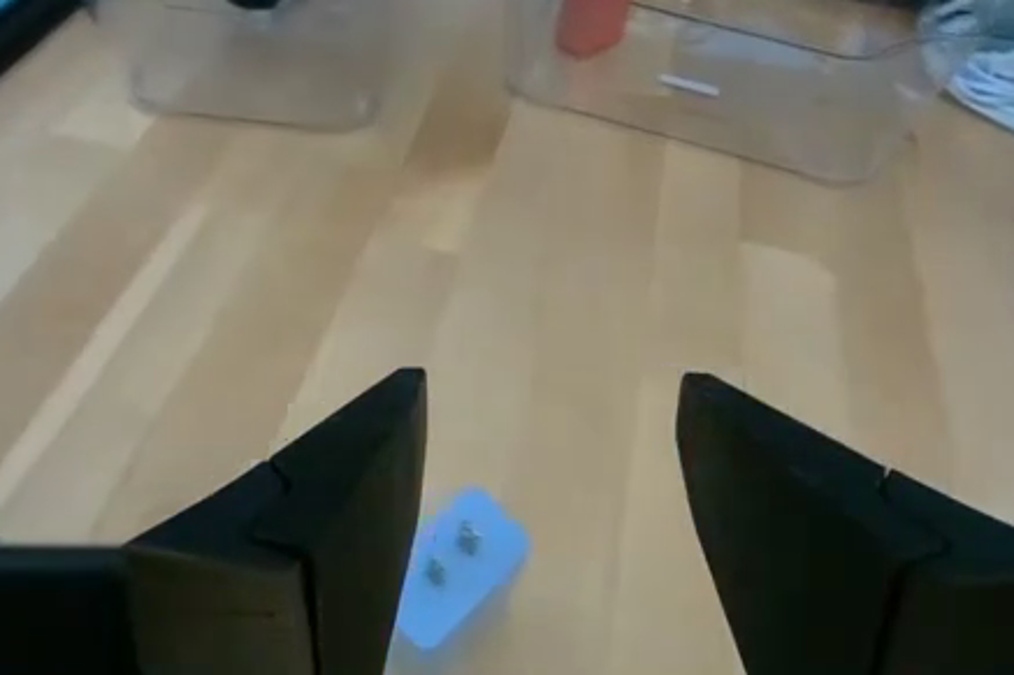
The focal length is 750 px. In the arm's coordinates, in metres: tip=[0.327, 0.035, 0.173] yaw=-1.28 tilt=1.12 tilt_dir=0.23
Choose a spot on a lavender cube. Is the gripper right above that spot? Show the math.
Lavender cube: pixel (462, 553)
Where the gripper would land: below the picture
Offset right in the picture ≈ -0.002 m
Offset up in the picture ≈ 0.032 m
Picture right, in the arm's axes = (cos(yaw), sin(yaw)) = (cos(-1.28), sin(-1.28)) = (0.287, -0.958)
Picture up, in the arm's axes = (-sin(yaw), cos(yaw)) = (0.958, 0.287)
Move = offset right × picture right + offset up × picture up = -0.002 × (0.287, -0.958) + 0.032 × (0.958, 0.287) = (0.030, 0.011) m
Target = tip + move = (0.327, 0.035) + (0.030, 0.011) = (0.357, 0.046) m
Distance to move = √(0.030² + 0.011²) = 0.032 m
Lined up (within 0.02 m)? 0.032 ≥ 0.02, so no
